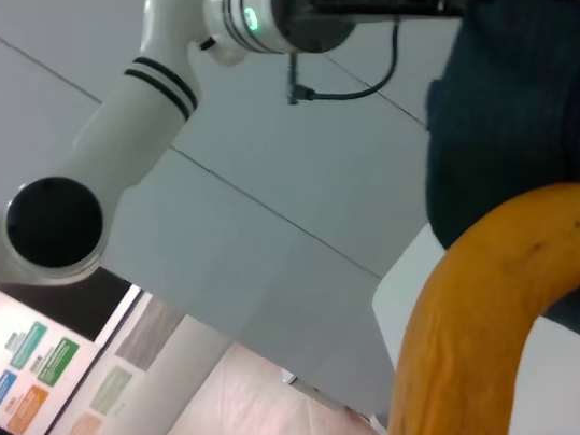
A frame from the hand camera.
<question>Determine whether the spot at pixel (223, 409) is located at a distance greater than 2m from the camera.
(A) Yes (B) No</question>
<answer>(A)</answer>
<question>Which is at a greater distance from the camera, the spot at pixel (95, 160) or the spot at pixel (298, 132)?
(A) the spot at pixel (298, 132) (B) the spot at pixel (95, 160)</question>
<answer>(A)</answer>
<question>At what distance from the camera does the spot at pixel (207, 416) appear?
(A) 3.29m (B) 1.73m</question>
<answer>(A)</answer>
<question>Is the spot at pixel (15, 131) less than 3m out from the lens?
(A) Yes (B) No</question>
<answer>(A)</answer>
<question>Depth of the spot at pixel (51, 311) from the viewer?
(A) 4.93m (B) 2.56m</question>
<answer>(A)</answer>
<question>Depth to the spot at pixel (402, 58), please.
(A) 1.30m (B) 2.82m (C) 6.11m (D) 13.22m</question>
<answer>(A)</answer>
